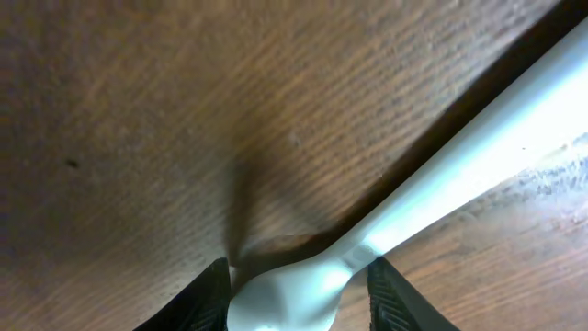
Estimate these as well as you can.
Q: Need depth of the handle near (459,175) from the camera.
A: 74 millimeters
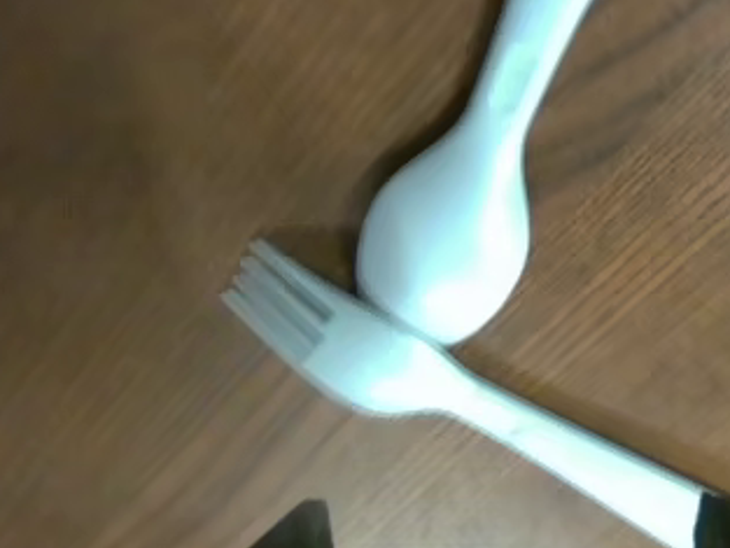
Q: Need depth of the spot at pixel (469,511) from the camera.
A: 198 millimeters
